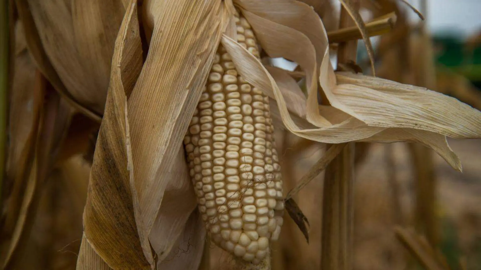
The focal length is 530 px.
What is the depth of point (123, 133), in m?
0.302
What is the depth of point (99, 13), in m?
0.348
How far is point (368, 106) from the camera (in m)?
0.335
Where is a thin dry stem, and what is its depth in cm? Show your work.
Location: (370, 29)
Endpoints: (329, 39), (395, 20)
Apparent size = √((395 − 329)² + (39 − 20)²) = 69 px
Real size ≈ 5.1 cm
Depth = focal length × real size ÷ apparent size = 530 × 5.1 ÷ 69 = 39.2 cm
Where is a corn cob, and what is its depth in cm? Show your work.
Location: (235, 159)
Endpoints: (235, 15), (245, 259)
Apparent size = √((245 − 235)² + (259 − 15)²) = 244 px
Real size ≈ 14.9 cm
Depth = focal length × real size ÷ apparent size = 530 × 14.9 ÷ 244 = 32.4 cm
